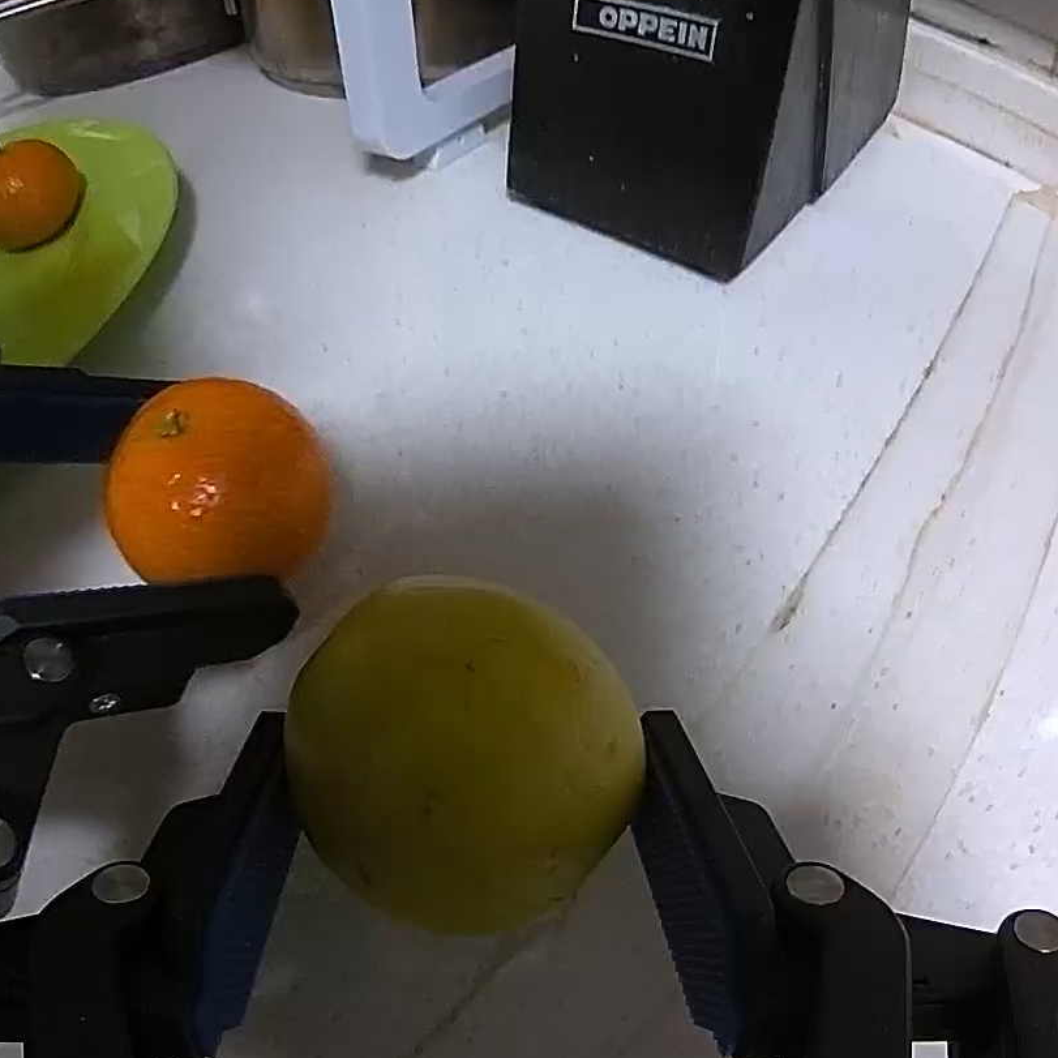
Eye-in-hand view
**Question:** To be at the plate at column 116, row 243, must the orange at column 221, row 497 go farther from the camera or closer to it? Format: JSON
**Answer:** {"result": "farther"}

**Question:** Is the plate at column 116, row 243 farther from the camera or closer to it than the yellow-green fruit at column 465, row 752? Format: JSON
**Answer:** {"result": "farther"}

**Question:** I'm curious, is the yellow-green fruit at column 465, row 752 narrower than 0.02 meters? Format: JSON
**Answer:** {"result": false}

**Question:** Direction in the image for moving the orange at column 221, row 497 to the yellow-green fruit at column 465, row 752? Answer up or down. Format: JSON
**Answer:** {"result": "down"}

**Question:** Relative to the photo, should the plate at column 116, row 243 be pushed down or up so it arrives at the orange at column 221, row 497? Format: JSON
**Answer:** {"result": "down"}

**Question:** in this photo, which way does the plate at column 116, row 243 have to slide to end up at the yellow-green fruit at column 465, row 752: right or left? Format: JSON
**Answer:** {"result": "right"}

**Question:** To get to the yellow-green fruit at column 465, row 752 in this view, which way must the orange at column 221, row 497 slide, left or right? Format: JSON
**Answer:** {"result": "right"}

